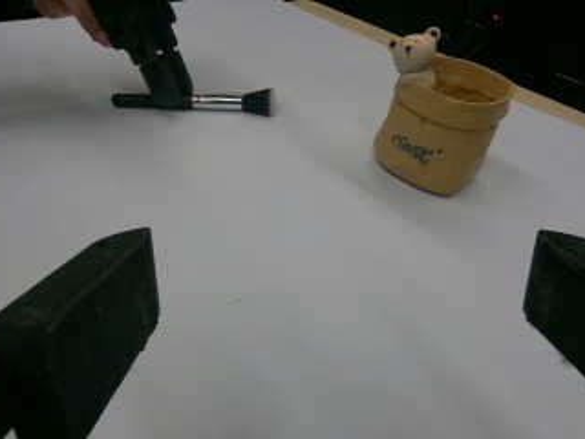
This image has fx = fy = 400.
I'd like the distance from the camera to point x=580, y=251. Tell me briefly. From where the picture was taken, point x=580, y=251 is about 78 millimetres away.
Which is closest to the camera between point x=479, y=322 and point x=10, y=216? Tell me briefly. Comparing how far point x=479, y=322 and point x=10, y=216 are from the camera, the nearer is point x=479, y=322.
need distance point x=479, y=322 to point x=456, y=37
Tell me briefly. A string stretched from point x=479, y=322 to point x=456, y=37 would measure 1887 millimetres.
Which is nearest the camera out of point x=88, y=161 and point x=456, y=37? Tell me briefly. Of point x=456, y=37 and point x=88, y=161, the one nearer the lens is point x=88, y=161.
